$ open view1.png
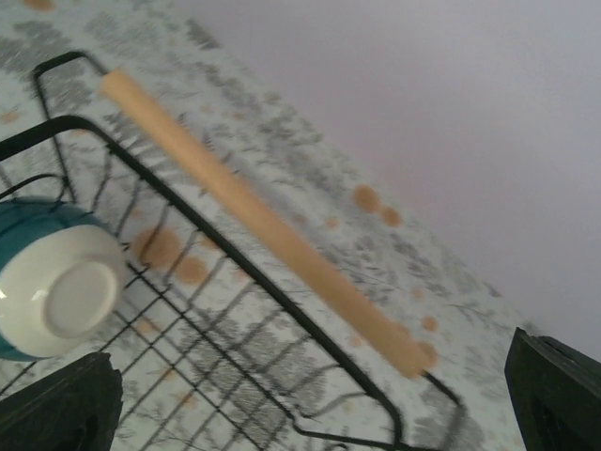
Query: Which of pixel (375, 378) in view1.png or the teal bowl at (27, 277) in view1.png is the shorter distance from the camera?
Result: The teal bowl at (27, 277) in view1.png.
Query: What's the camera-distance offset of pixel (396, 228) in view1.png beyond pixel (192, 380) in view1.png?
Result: 0.159 m.
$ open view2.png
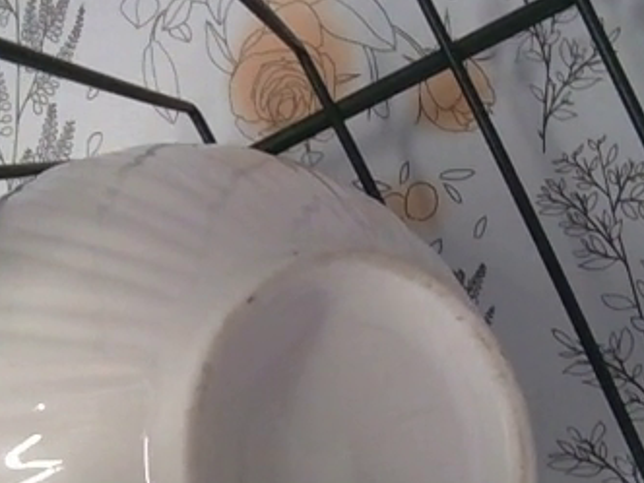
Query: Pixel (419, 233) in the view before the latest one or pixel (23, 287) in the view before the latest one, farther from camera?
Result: Pixel (419, 233) in the view before the latest one.
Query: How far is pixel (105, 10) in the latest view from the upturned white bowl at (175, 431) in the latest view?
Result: 0.148 m.
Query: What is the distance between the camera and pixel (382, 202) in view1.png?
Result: 0.532 m.
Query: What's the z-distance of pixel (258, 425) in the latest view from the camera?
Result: 0.095 m.
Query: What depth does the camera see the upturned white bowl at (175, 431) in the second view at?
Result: 0.089 m.
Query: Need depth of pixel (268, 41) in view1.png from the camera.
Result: 0.496 m.
